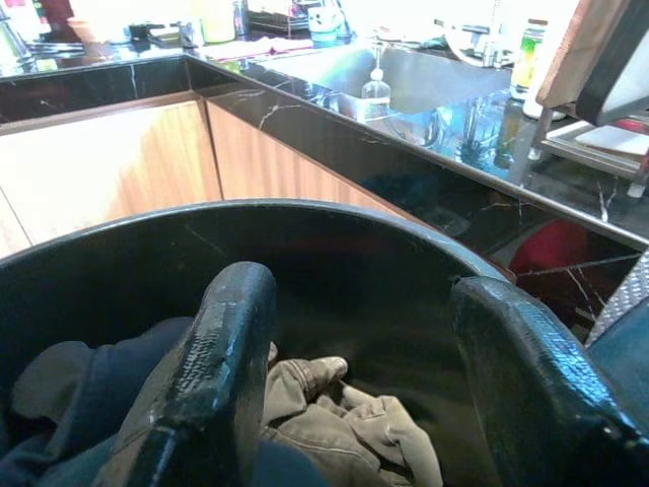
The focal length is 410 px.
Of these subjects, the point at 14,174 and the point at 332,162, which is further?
the point at 14,174

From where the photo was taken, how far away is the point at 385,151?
1.847 feet

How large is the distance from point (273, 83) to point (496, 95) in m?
0.41

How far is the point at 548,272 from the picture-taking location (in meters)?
0.41

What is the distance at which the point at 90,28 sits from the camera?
129.7cm

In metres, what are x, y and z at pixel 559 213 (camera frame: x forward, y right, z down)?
(0.379, 0.213, -0.028)

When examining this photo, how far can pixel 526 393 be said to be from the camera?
66 mm

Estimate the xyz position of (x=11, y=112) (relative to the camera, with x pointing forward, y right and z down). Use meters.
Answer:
(0.944, -0.728, -0.304)

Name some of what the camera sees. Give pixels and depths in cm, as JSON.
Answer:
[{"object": "black bucket", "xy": [305, 219], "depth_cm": 27.1}, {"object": "beige garment", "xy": [345, 416], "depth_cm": 28.0}]

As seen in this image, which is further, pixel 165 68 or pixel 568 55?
pixel 165 68

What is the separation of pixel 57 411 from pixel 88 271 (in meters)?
0.11

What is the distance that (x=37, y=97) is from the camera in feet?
3.14

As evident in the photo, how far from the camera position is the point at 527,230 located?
41.3cm

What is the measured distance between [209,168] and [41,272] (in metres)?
1.08

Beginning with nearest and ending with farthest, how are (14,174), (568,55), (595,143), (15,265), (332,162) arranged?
(15,265) → (568,55) → (595,143) → (332,162) → (14,174)

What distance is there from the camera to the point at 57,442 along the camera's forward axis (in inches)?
5.85

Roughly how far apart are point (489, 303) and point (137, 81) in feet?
3.91

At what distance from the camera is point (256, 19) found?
4.589ft
